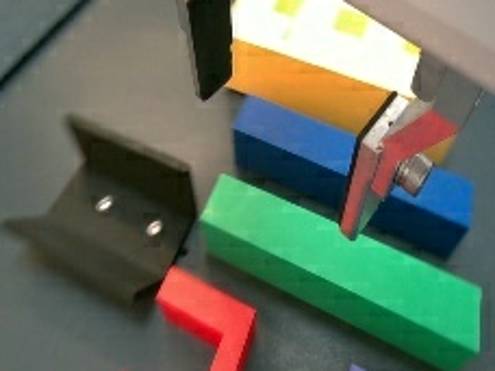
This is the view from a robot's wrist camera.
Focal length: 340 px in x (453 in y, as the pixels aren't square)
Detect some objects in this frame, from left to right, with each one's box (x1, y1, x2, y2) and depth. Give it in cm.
black metal bracket: [4, 115, 195, 304], 29.1 cm
blue rectangular block: [234, 98, 473, 256], 28.3 cm

